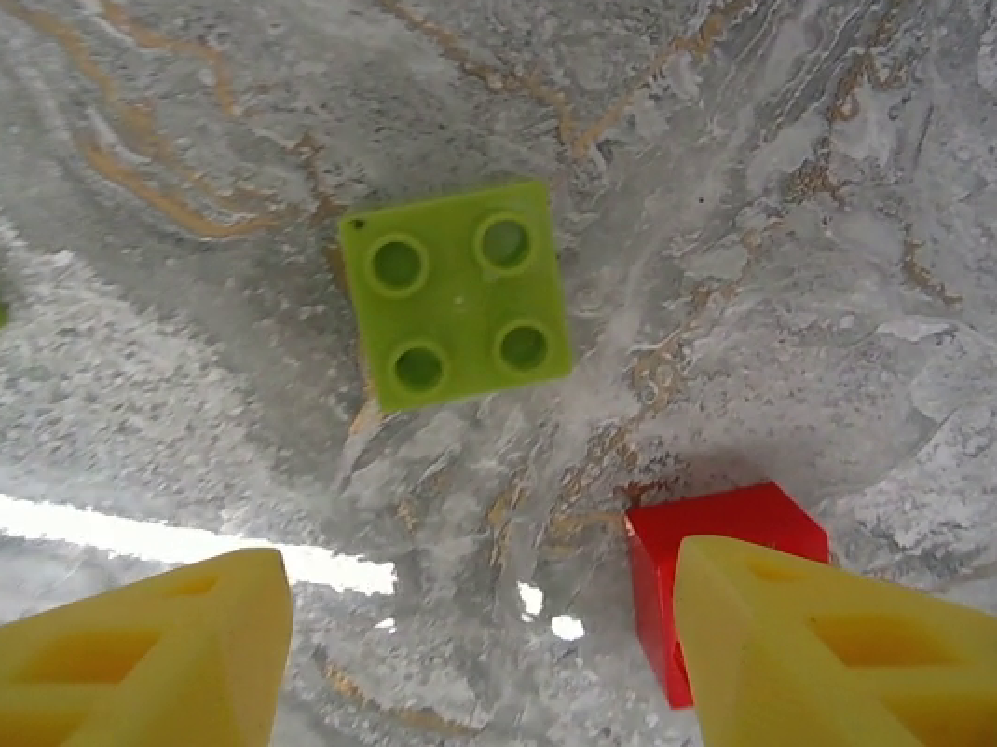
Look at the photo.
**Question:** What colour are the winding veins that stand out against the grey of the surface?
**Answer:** Golden brown

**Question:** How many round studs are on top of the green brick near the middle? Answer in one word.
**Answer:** Four

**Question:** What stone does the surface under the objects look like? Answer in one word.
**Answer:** Marble

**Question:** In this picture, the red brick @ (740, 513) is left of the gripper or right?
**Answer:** right

